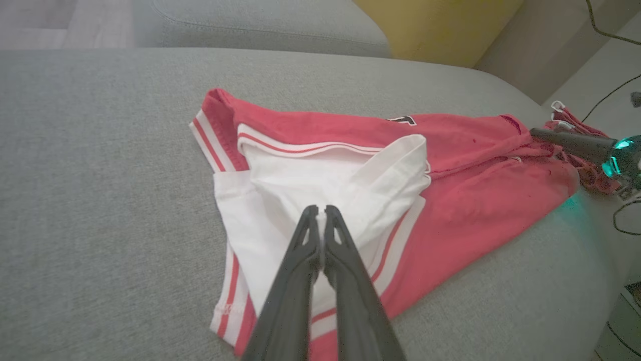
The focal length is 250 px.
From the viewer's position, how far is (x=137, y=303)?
0.121 m

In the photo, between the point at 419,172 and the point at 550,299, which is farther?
the point at 550,299

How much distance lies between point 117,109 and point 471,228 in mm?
312

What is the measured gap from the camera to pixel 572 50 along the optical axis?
622mm

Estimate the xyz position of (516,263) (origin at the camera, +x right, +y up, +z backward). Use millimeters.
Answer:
(181, -84, -217)

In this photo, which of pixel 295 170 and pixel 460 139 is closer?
pixel 295 170

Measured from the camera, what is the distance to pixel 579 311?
22.3cm

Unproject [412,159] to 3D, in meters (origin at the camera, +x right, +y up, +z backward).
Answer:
(0.063, 0.008, -0.163)

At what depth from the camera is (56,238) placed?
12.8cm

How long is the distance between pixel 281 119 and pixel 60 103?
17.9 cm

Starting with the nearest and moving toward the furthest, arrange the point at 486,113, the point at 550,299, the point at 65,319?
the point at 65,319 → the point at 550,299 → the point at 486,113

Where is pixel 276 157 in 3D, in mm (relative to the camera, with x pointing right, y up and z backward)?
(-29, 10, -169)

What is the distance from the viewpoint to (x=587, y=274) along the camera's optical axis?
25.3 centimetres

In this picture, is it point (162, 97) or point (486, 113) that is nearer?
point (162, 97)

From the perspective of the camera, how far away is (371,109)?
29.1 centimetres

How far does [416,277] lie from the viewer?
0.540ft

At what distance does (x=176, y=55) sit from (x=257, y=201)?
8.63 inches

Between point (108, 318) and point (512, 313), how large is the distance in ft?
0.895

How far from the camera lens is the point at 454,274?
0.187m

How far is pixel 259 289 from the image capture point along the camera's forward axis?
0.427 ft

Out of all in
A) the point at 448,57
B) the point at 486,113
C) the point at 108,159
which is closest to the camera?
the point at 108,159

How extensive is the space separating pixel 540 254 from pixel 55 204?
15.64 inches

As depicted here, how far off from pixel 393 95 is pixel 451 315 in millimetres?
262
